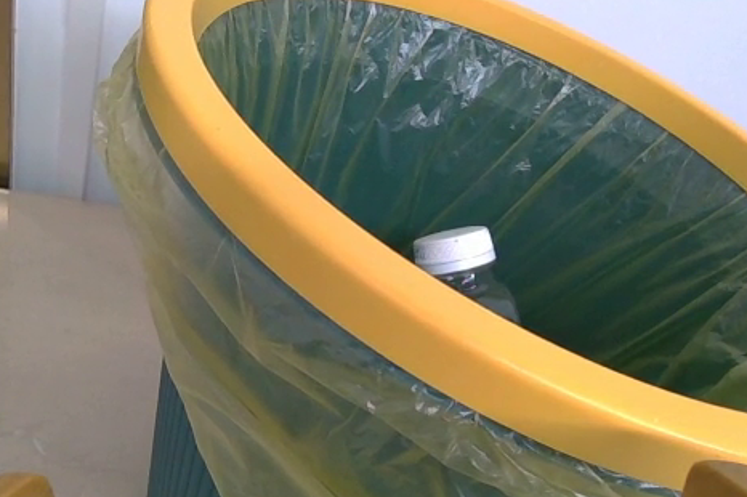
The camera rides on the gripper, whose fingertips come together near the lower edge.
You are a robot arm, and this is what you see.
Relative to the end effector, the round yellow-rimmed bin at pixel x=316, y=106 falls on the left.
From where the picture was taken, the round yellow-rimmed bin is about 12.0 inches away.
